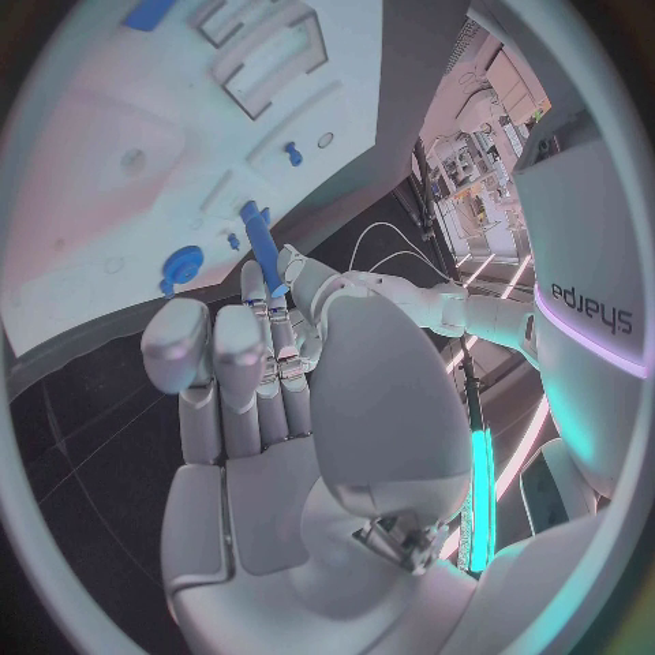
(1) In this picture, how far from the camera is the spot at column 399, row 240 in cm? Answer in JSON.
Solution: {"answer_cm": 66.3}
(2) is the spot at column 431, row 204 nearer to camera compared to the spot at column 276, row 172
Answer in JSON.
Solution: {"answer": false}
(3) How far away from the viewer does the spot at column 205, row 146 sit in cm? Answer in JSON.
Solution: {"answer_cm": 10.6}
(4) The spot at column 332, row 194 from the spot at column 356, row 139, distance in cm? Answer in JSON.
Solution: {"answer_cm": 14.6}
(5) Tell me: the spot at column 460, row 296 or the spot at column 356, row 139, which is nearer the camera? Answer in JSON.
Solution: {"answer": "spot at column 356, row 139"}
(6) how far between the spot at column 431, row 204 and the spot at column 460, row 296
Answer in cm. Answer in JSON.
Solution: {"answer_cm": 38.0}
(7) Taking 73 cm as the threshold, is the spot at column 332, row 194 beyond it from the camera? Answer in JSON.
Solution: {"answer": false}
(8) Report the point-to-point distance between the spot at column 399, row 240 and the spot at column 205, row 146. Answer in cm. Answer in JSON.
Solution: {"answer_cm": 70.6}
